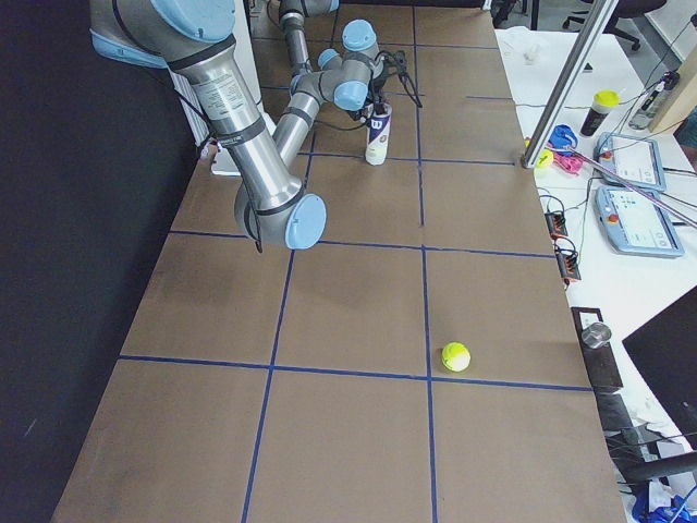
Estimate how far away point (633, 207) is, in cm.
145.1
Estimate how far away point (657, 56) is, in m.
3.47
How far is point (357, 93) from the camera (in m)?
0.96
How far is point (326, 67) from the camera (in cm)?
137.0
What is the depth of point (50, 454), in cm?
96.1
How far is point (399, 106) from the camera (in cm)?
164.2
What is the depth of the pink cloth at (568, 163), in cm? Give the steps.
Edges: (553, 158), (582, 168)
Real span ≈ 11.5 cm
Apparent span = sqrt((582 - 553)^2 + (168 - 158)^2) = 31 px
Focal length ≈ 400 px
Depth = focal length * real span / apparent span = 400 * 11.5 / 31 = 148.4 cm
